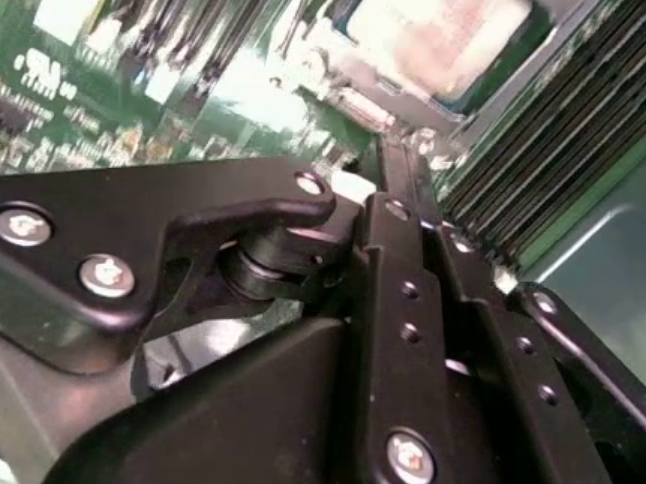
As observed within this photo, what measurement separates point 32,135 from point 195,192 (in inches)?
5.45

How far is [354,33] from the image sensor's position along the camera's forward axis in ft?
0.574

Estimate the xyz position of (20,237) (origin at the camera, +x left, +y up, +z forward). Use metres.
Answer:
(0.036, 0.001, 0.073)

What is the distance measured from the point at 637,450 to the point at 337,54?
0.436 feet

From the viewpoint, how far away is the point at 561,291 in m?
0.209

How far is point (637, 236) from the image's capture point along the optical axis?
19.1cm

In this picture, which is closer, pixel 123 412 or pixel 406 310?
pixel 123 412

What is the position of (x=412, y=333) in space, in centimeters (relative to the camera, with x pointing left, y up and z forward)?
(-1.3, -1.3, 8.8)

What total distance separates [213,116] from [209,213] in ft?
0.368

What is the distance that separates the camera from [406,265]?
0.105 metres

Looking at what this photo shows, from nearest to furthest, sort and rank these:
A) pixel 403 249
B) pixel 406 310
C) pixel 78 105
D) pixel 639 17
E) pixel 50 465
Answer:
pixel 50 465 → pixel 406 310 → pixel 403 249 → pixel 639 17 → pixel 78 105

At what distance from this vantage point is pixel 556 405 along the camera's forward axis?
0.087 meters

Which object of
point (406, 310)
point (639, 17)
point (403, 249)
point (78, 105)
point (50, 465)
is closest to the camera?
point (50, 465)

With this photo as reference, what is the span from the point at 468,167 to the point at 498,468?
0.138 meters

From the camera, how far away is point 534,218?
213mm

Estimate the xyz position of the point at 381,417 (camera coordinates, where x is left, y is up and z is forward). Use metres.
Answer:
(-0.007, -0.020, 0.069)

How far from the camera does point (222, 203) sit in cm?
10.0

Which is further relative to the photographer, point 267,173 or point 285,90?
point 285,90

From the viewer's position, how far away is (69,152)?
0.689ft

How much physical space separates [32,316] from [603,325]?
16.9 cm

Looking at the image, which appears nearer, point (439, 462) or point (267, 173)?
point (439, 462)

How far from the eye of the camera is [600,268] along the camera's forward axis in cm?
19.9

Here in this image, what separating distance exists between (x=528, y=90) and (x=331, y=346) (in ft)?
0.447
